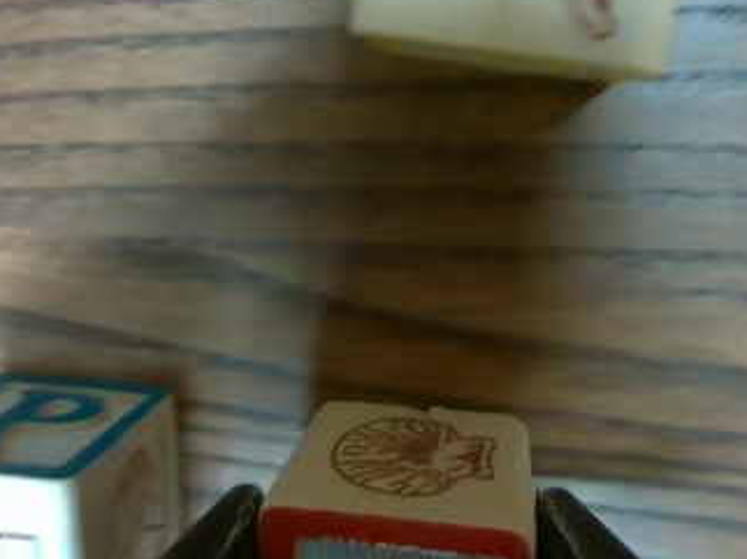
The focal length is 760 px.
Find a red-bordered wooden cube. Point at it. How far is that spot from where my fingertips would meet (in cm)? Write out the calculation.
Where the fingertips would meet: at (393, 528), depth ≈ 9.5 cm
Red-bordered wooden cube: at (397, 511), depth ≈ 8.2 cm
Ahead = object depth - fingertip depth = 8.2 - 9.5 = -1.3 cm
Right of the fingertips ≈ 0.1 cm
Down from the fingertips ≈ -0.6 cm
Straight-line distance = √(ahead² + right² + down²) = √((-1.3)² + 0.1² + (-0.6)²) = 1.4 cm
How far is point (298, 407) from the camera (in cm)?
11.1
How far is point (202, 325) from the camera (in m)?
0.11
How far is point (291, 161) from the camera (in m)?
0.10
